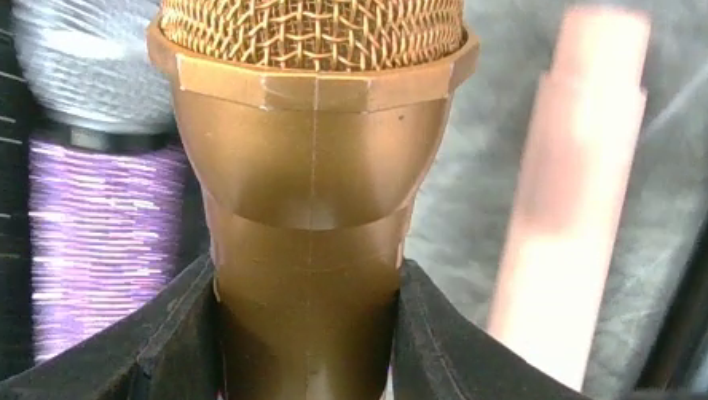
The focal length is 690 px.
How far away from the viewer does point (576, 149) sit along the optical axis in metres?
0.203

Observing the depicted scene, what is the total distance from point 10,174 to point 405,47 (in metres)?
0.167

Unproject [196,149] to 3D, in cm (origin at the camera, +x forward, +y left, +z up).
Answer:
(10.4, 2.4, 0.8)

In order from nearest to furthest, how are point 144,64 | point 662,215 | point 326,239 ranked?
point 326,239 → point 144,64 → point 662,215

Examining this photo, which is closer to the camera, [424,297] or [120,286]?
[424,297]

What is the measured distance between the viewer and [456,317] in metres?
0.107

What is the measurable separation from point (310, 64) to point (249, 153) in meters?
0.016

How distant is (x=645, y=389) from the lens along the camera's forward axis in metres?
0.232

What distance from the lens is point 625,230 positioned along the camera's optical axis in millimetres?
237

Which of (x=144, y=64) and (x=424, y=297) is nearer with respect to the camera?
(x=424, y=297)

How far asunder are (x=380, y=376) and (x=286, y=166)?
0.052 m

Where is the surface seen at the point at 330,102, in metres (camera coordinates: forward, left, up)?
(0.091, 0.003, 0.013)

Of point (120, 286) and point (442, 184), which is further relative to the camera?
point (442, 184)

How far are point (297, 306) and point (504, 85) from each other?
0.139 metres

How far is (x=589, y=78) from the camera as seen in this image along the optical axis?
0.198 metres

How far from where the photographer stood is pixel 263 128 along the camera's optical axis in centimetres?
9.4

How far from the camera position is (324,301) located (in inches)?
4.41

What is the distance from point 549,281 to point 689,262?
0.151ft

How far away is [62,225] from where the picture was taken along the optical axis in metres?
0.209

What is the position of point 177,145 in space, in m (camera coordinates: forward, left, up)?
(0.213, 0.055, 0.017)

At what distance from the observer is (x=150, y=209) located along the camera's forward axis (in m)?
0.210

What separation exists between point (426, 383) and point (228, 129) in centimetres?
4.3

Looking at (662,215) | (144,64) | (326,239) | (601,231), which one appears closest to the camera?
(326,239)
